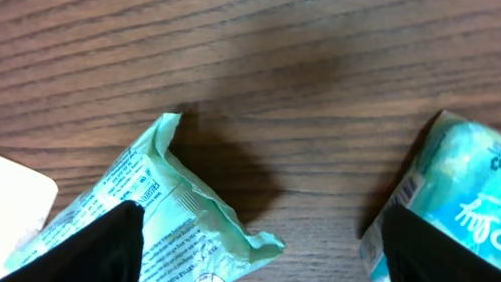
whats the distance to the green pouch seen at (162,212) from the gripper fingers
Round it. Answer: About 5 centimetres.
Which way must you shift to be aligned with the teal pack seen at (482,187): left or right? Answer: Right.
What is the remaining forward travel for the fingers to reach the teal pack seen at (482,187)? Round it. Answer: About 2 centimetres.
